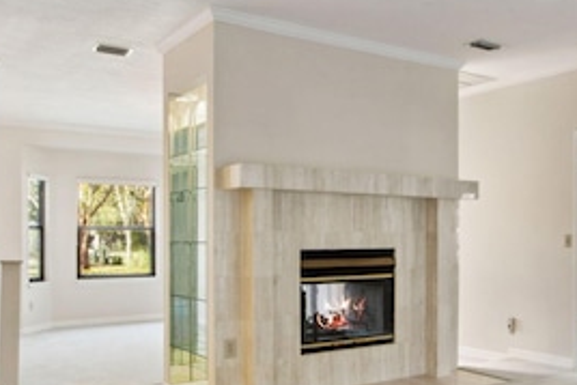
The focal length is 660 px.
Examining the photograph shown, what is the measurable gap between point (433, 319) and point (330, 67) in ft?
7.32

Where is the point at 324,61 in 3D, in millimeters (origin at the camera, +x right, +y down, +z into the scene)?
(289, -985, 5120)

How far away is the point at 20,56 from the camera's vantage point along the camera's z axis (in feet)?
19.6

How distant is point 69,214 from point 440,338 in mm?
6005

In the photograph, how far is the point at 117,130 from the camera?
9637 millimetres

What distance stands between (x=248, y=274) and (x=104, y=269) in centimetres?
567

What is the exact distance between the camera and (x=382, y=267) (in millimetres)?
5212

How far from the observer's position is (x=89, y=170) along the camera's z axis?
31.7 feet

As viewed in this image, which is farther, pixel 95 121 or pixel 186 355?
pixel 95 121

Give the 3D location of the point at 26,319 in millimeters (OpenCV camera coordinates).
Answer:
(-3356, 1677, 8747)

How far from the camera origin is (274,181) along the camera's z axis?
4514 millimetres

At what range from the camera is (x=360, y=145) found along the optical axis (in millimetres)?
5243

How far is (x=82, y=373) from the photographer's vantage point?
234 inches

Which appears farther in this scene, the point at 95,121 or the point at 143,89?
the point at 95,121

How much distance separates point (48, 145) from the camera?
9.24 m

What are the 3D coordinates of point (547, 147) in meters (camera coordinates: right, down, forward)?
(2.45, -0.42, 6.04)

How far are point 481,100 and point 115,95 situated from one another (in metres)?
3.92

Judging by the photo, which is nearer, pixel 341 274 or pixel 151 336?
pixel 341 274

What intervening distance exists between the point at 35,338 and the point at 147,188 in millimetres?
2833

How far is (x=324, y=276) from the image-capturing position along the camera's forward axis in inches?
195

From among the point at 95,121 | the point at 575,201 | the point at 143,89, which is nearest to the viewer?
the point at 575,201

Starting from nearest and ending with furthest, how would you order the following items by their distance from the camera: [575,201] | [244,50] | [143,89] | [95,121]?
[244,50]
[575,201]
[143,89]
[95,121]

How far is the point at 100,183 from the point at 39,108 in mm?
1743
